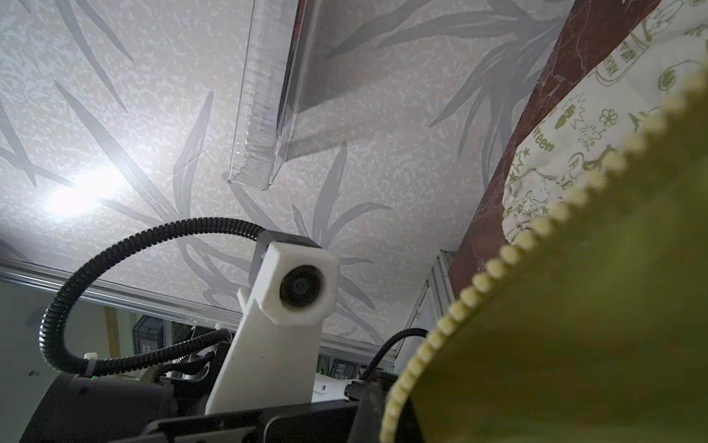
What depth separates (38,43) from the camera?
532 mm

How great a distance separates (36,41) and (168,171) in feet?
0.79

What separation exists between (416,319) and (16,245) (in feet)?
2.73

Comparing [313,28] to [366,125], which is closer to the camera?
[313,28]

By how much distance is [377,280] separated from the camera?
697 millimetres

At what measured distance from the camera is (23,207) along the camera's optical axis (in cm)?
67.4

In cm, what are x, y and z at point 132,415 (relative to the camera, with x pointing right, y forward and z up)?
(-12.2, 19.2, -10.1)

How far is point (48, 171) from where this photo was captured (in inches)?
24.91

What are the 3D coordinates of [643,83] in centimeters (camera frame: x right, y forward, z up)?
(21.2, 21.6, 9.4)

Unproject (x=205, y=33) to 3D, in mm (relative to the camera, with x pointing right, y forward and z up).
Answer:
(-222, 506, 267)

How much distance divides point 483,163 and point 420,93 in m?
0.16

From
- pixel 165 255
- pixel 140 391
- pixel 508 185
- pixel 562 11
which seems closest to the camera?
pixel 140 391

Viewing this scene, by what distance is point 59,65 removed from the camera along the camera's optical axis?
546 mm

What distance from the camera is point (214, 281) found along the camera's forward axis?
2.381 ft

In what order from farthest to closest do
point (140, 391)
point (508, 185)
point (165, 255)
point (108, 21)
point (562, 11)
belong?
1. point (165, 255)
2. point (108, 21)
3. point (562, 11)
4. point (508, 185)
5. point (140, 391)

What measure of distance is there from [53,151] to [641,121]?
2.753 ft

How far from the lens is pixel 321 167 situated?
1.932 feet

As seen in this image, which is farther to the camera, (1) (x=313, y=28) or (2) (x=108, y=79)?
(2) (x=108, y=79)

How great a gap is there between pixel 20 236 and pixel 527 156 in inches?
36.78

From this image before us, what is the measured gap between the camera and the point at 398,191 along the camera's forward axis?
59.7 cm

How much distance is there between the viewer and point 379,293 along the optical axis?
0.71 metres

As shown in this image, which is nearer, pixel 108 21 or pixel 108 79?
pixel 108 21

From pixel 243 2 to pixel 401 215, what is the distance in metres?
0.41
